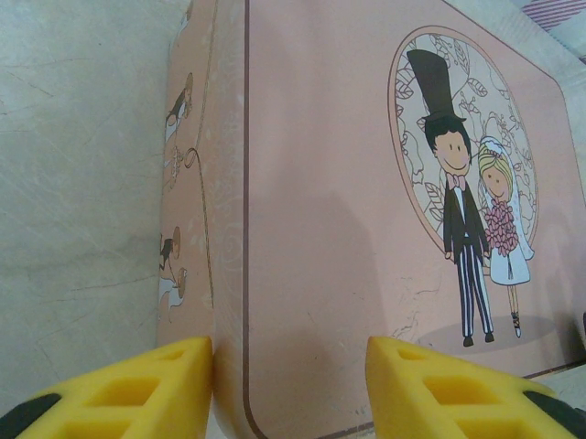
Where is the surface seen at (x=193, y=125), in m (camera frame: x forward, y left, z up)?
(0.131, 0.034, 0.035)

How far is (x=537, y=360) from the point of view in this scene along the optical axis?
0.159 meters

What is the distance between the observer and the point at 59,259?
5.48 inches

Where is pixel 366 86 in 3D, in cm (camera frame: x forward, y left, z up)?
(12.7, -2.8, 4.8)

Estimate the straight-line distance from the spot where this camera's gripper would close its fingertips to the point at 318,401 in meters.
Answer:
0.014

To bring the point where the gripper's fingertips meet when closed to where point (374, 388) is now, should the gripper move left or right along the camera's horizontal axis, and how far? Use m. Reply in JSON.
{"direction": "right", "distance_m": 0.020}

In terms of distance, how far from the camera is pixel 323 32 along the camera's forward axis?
0.395 feet

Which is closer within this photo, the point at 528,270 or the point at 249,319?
the point at 249,319

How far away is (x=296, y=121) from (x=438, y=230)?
0.070 metres

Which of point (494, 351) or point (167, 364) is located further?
point (494, 351)

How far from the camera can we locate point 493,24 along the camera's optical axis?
409 mm

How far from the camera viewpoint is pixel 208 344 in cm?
8.6

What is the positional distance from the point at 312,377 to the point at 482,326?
0.276 feet

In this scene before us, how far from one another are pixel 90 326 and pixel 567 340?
8.73 inches

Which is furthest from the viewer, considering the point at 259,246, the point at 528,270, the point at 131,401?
the point at 528,270

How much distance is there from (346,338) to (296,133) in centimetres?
6.1

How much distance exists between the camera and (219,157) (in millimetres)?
104

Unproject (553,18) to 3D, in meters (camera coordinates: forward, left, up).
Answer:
(0.517, -0.385, 0.293)

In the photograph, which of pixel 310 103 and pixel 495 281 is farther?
pixel 495 281

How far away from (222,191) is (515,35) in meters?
0.508

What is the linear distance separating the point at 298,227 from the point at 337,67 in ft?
0.194

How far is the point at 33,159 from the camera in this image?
14.0 cm

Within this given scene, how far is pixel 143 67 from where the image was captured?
6.77 inches

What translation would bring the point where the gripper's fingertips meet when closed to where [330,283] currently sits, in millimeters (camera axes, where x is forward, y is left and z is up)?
(10, -11, 17)

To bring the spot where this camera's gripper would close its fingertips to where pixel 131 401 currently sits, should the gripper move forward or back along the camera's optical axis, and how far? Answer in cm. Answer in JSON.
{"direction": "back", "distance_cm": 2.1}

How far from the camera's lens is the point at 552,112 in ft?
0.732

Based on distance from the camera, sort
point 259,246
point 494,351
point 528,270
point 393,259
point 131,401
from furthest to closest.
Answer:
point 528,270
point 494,351
point 393,259
point 259,246
point 131,401
